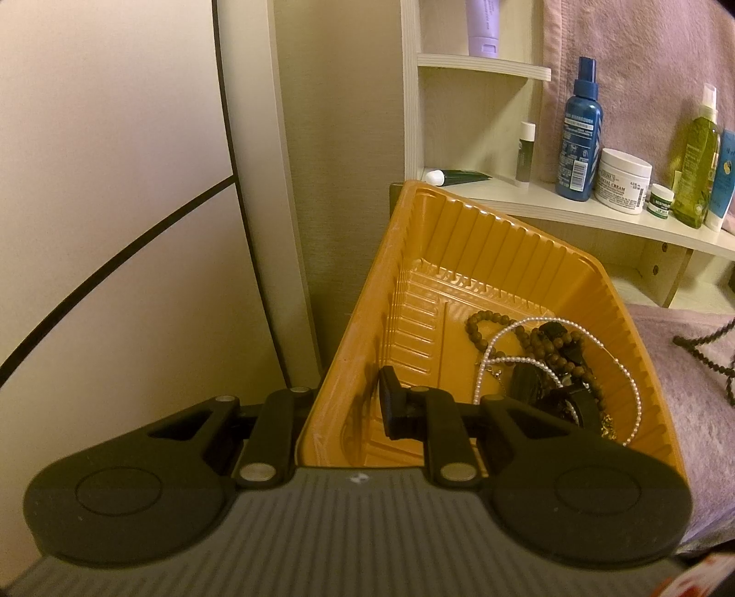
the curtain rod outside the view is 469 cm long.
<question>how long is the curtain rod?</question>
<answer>469 cm</answer>
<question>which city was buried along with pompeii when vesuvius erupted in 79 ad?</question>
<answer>herculaneum was buried in the same eruption.</answer>
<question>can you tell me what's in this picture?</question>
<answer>a gripper is in front of a yellow-orange plastic bin holding beaded jewelry, with bottles and jars on a white shelf behind it and a pinkish towel on the right.</answer>
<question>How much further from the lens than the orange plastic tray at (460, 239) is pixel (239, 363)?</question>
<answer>It's 14.4 centimeters deeper.</answer>
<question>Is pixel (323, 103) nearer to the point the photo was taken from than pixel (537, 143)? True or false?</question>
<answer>False.</answer>
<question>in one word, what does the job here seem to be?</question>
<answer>sorting</answer>
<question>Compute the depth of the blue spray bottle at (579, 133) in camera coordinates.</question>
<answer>The blue spray bottle at (579, 133) sits about 25.8 centimeters away.</answer>
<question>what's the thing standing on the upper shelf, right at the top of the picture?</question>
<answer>it's a light purple tube standing upright.</answer>
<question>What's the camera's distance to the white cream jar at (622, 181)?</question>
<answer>I'd estimate 26.0 centimeters.</answer>
